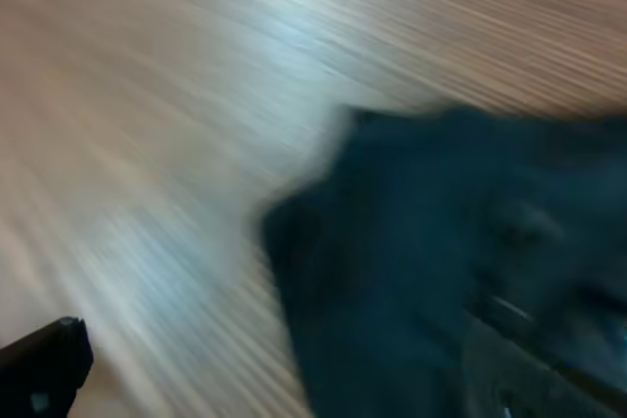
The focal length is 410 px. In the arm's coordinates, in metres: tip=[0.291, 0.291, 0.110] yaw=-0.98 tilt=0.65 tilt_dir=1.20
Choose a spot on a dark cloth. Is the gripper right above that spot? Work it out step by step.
Dark cloth: at (420, 267)
Spot straight below the gripper: (374, 279)
Gap right in the image ≈ 0.022 m
Gap up in the image ≈ 0.007 m
Image right, in the arm's axes = (cos(yaw), sin(yaw)) = (cos(-0.98), sin(-0.98)) = (0.557, -0.830)
Image up, in the arm's axes = (-sin(yaw), cos(yaw)) = (0.830, 0.557)
Move = gap right × image right + gap up × image up = 0.022 × (0.557, -0.830) + 0.007 × (0.830, 0.557) = (0.018, -0.014) m
Goal = tip + move = (0.291, 0.291) + (0.018, -0.014) = (0.309, 0.277) m
Length of the move = √(0.018² + (-0.014)²) = 0.023 m
Lined up (within 0.02 m)? 0.023 ≥ 0.02, so no
